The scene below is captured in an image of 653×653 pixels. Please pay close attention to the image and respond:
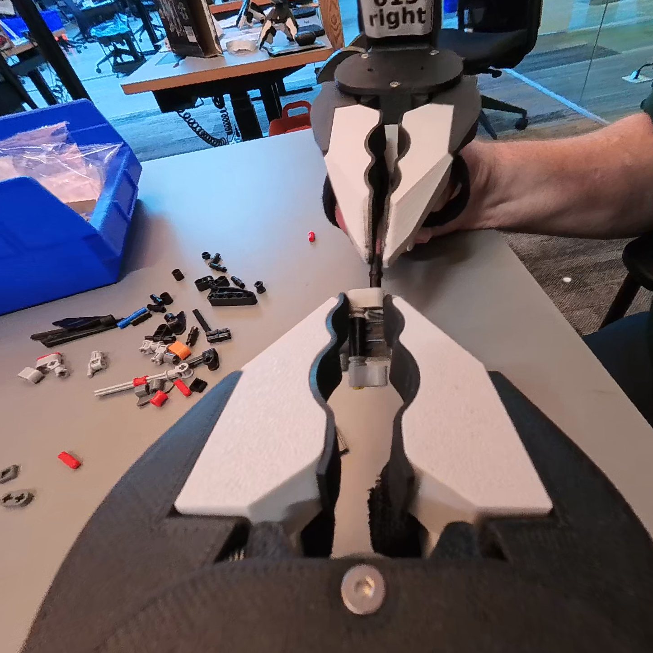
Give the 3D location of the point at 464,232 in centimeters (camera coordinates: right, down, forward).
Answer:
(12.4, -8.3, 31.3)

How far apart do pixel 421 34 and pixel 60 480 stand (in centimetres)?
33.1

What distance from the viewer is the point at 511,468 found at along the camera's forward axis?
0.065m

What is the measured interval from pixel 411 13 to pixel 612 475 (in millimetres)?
264

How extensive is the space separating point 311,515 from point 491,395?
0.048 m

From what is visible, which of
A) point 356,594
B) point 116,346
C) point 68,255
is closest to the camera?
point 356,594

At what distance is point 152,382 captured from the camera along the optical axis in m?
0.251

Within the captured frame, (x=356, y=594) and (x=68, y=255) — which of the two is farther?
(x=68, y=255)

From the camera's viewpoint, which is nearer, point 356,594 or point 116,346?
point 356,594

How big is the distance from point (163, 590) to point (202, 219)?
16.09 inches

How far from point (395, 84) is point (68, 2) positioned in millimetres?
6650

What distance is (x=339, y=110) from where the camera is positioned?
0.650 ft

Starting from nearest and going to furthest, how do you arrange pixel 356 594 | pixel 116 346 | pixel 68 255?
pixel 356 594
pixel 116 346
pixel 68 255

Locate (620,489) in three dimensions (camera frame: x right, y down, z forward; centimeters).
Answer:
(13.7, 7.6, 15.2)

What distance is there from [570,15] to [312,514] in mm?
4887

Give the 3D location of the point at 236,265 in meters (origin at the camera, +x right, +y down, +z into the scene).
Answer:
(-0.078, -0.053, 0.341)

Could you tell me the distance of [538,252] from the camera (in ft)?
4.459

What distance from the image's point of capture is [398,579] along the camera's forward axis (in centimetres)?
4.8

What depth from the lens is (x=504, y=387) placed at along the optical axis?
0.275 feet

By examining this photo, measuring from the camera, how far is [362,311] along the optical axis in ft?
0.481

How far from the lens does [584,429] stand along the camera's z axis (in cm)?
17.5

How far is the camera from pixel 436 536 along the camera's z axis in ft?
0.241
